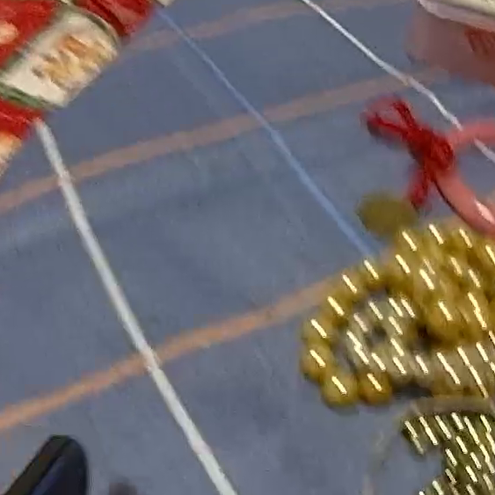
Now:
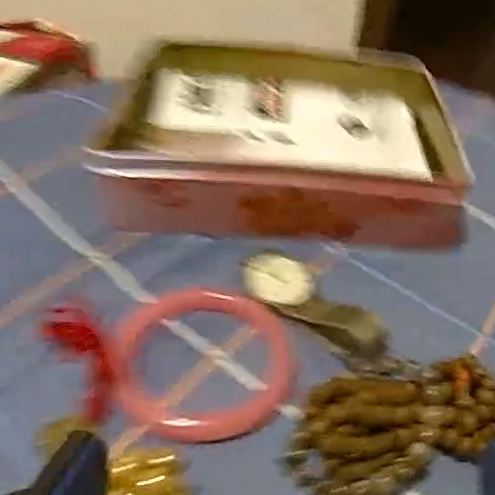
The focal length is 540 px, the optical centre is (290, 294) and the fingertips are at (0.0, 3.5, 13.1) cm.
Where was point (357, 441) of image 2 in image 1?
out of view
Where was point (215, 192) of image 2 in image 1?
out of view
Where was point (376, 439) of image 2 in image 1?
out of view
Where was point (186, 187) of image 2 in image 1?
out of view
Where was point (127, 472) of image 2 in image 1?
[465, 245]
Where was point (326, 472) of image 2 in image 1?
out of view
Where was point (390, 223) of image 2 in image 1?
out of view
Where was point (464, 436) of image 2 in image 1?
out of view
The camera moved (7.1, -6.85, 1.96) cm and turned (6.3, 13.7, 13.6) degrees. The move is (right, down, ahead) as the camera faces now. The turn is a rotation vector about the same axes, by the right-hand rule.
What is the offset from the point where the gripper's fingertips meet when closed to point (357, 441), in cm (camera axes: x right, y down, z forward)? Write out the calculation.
Match in image 1: out of view, so can't triangulate
Estimated depth ≈ 19.1 cm
Right of the camera ≈ 2.5 cm
Down from the camera ≈ 5.4 cm
Offset = (right, down, depth) - fingertips = (2.5, 5.4, 19.1) - (0.0, 3.5, 13.1) = (2.5, 1.9, 6.0) cm
Would the fingertips close on that exact spot? no
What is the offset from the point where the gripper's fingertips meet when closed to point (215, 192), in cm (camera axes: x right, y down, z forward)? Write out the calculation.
Match in image 1: out of view, so can't triangulate
Estimated depth ≈ 26.3 cm
Right of the camera = (x - centre x) * depth / focal length = (215 - 290) * 26.3 / 540 = -3.7 cm
Down from the camera = (y - centre y) * depth / focal length = (192 - 294) * 26.3 / 540 = -5.0 cm
Offset = (right, down, depth) - fingertips = (-3.7, -5.0, 26.3) - (0.0, 3.5, 13.1) = (-3.7, -8.5, 13.2) cm
Would the fingertips close on that exact spot? no
